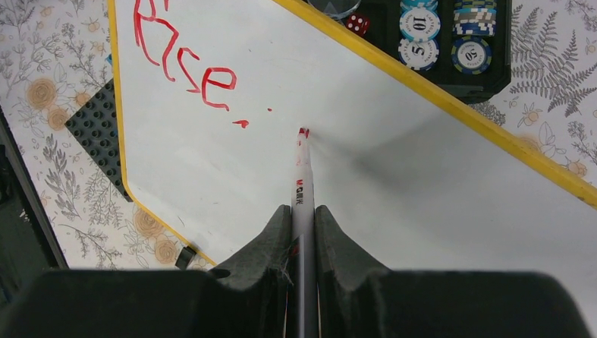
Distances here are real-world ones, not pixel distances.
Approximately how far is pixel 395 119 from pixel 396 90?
0.048ft

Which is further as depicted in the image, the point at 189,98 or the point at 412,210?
the point at 189,98

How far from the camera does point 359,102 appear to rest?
0.535ft

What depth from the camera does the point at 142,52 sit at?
225mm

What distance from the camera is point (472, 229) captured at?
0.558 ft

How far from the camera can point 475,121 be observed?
0.461 feet

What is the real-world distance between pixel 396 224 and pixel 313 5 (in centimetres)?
24.4

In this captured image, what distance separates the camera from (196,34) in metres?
0.19

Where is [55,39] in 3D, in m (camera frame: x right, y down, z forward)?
(-0.308, -0.165, 0.420)

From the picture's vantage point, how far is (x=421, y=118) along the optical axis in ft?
0.50

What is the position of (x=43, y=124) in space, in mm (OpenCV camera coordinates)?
(-317, -56, 410)

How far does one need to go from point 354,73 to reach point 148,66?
0.501 feet

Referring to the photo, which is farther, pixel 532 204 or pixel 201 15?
pixel 201 15

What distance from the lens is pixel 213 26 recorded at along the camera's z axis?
0.18 meters

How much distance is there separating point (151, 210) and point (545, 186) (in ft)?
1.12

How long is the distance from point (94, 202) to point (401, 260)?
0.36 metres

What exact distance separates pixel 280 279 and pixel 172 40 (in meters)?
0.18

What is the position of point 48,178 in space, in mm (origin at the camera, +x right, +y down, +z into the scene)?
(-305, 11, 403)

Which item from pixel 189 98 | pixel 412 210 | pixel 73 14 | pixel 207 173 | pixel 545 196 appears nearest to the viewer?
pixel 545 196

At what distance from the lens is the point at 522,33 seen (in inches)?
14.17

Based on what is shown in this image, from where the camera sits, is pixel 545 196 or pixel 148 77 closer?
pixel 545 196

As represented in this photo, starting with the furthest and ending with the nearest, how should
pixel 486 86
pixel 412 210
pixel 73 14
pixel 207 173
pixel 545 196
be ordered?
pixel 73 14
pixel 486 86
pixel 207 173
pixel 412 210
pixel 545 196

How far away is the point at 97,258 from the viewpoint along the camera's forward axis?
1.272ft
